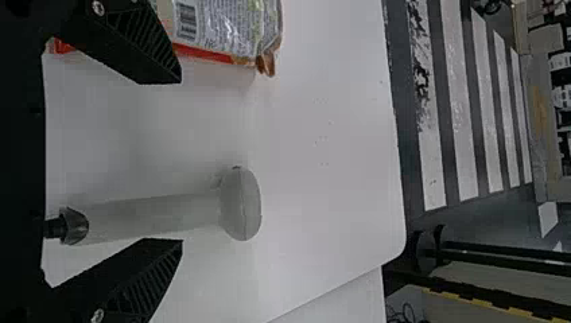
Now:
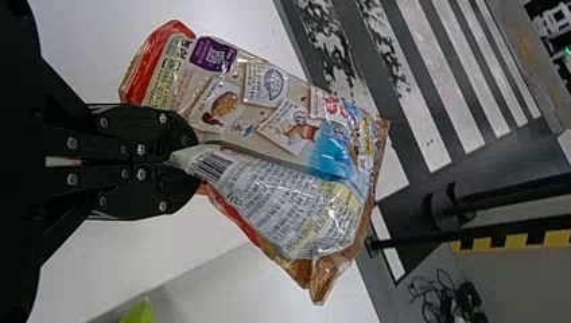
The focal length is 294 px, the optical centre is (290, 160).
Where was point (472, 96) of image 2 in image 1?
[480, 147]
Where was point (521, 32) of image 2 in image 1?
[540, 97]
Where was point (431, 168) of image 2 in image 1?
[426, 207]
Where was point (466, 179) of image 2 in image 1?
[452, 226]
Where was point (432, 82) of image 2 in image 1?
[451, 125]
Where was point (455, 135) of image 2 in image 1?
[456, 181]
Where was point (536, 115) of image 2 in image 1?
[528, 180]
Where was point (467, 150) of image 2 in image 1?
[462, 198]
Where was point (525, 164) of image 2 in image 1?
[505, 224]
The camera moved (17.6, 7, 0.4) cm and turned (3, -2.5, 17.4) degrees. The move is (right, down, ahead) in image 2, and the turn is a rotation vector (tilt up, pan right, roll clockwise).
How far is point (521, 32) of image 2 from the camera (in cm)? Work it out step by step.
Match in image 1: (540, 97)
Lens distortion: small
Corrected for the turn = (540, 97) rotated by (-3, 2.5, -17.4) degrees = (529, 36)
Disparity in x = 529 − 521 = 8 px, too small to triangulate
Depth by eye ≈ 537.7 cm
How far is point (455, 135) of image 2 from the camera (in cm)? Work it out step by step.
Match in image 1: (456, 181)
Lens distortion: small
Corrected for the turn = (456, 181) rotated by (-3, 2.5, -17.4) degrees = (474, 143)
Disparity in x = 474 − 455 = 19 px
Pixels from centre = 474 − 290 = 184 px
Depth = (focal length × move right − pixels from centre × move ahead) ÷ disparity = (294 × 17.6 − 184 × 0.4) ÷ 19 = (5174.4 − 73.6) ÷ 19 = 5100.8 ÷ 19 = 268.5 cm
